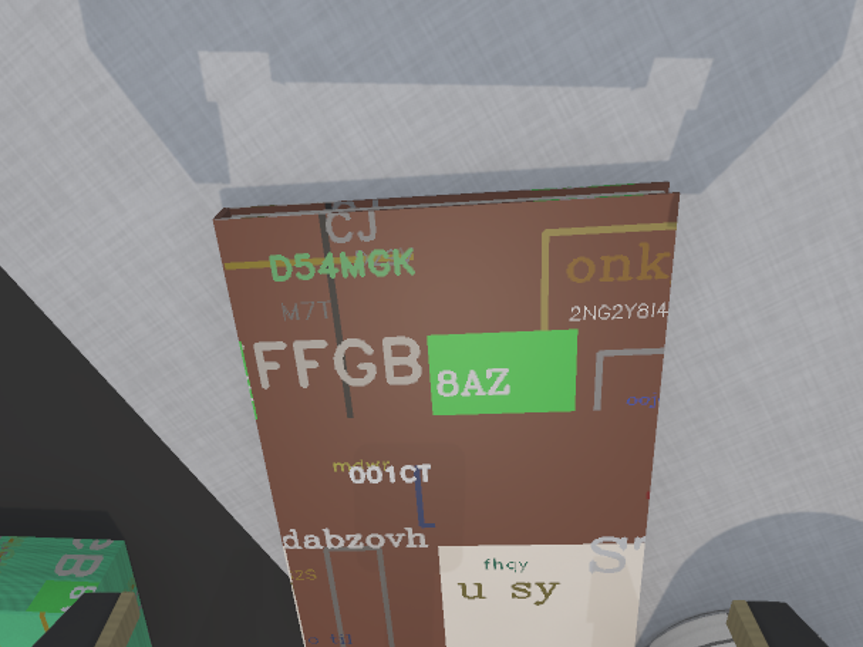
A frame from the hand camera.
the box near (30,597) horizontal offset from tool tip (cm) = left 13.3
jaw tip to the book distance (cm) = 9.0
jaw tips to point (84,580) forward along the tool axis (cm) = 8.5
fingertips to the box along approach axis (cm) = 7.8
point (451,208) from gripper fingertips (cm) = 9.9
